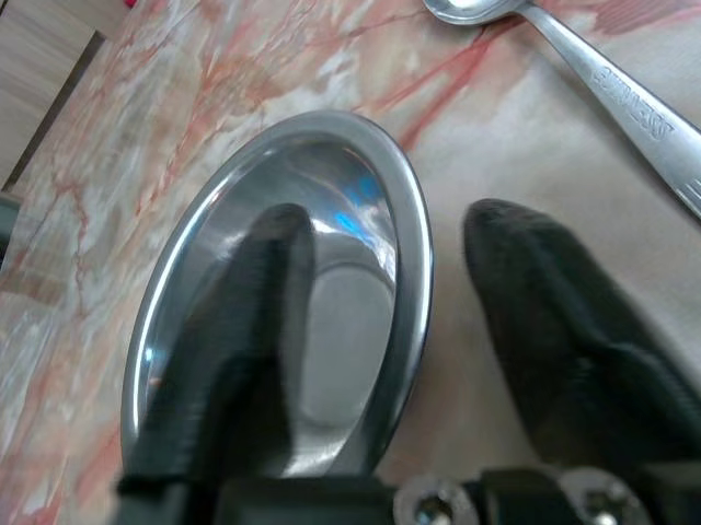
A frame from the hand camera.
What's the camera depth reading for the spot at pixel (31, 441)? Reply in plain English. Approximately 12.3 inches.
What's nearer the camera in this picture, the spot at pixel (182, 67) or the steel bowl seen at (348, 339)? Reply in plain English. The steel bowl seen at (348, 339) is in front.
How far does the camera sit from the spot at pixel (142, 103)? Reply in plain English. Somewhere near 17.6 inches.
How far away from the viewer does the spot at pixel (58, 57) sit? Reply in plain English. That's 39.8 inches.
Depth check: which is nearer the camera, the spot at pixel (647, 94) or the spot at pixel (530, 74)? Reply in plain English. the spot at pixel (647, 94)
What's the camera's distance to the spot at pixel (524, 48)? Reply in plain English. Close to 5.4 inches.
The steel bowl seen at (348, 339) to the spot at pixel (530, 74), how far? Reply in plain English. I get 3.8 inches.
